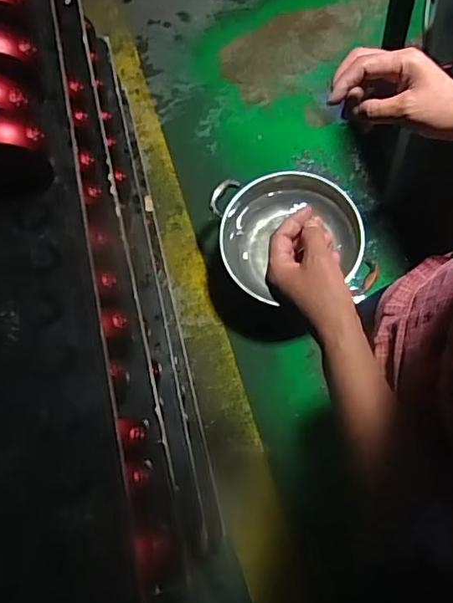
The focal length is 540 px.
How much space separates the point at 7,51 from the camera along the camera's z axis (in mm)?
828

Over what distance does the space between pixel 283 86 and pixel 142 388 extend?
1069mm

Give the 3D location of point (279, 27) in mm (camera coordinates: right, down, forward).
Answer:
(167, -848, 1672)

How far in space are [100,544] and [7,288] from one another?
40.6cm

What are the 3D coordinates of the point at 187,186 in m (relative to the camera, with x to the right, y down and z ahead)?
(-0.105, -0.327, 1.577)

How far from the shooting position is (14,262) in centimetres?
86.0

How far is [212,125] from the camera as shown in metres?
1.591

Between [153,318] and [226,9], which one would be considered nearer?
[153,318]

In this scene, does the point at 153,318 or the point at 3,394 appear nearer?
the point at 3,394

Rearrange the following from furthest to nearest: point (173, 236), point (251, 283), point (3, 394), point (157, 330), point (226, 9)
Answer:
point (226, 9), point (173, 236), point (251, 283), point (157, 330), point (3, 394)

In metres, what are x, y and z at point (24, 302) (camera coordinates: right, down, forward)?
(-0.296, 0.002, 0.852)

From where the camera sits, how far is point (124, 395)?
38.28 inches

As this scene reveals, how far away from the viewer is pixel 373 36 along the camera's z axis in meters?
1.618

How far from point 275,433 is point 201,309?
37.1cm

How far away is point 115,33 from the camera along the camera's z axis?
1691 millimetres

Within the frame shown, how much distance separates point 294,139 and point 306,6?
482mm

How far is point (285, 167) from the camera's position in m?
1.557

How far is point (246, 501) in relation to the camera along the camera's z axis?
1.276 metres

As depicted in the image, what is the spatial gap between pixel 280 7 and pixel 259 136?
46.7 cm

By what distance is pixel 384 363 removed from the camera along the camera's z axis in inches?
22.42

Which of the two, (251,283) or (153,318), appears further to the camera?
(251,283)

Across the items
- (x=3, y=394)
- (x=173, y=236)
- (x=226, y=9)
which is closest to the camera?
(x=3, y=394)

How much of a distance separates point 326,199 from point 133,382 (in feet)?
2.273
